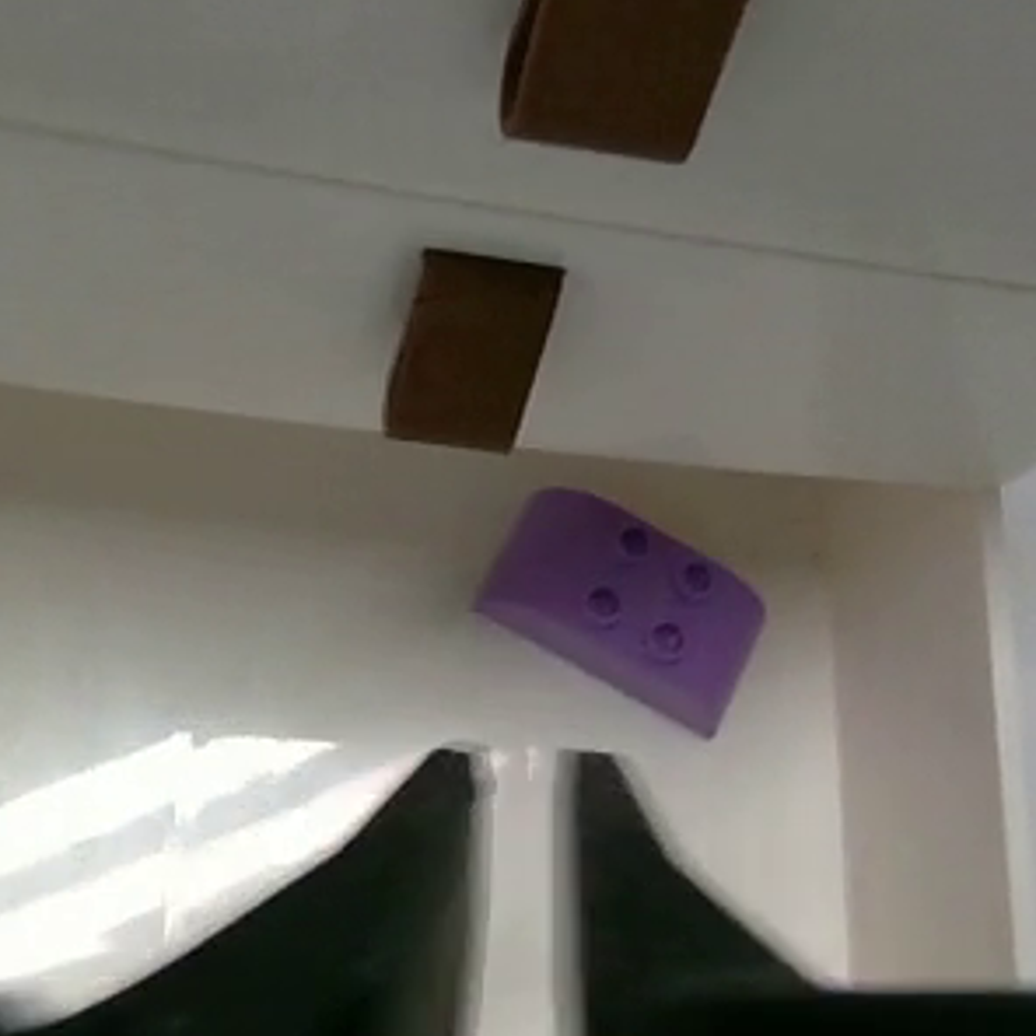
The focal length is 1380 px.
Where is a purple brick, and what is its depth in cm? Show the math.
Location: (589, 579)
Opposite edges: (508, 537), (744, 667)
Apparent span = √((744 − 508)² + (667 − 537)²) = 269 px
True span ≈ 6.1 cm
Distance from the camera = focal length × true span ÷ apparent span = 1380 × 6.1 ÷ 269 = 31.3 cm
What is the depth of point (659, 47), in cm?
13.8
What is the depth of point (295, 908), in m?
0.098
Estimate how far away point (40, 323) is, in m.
0.207
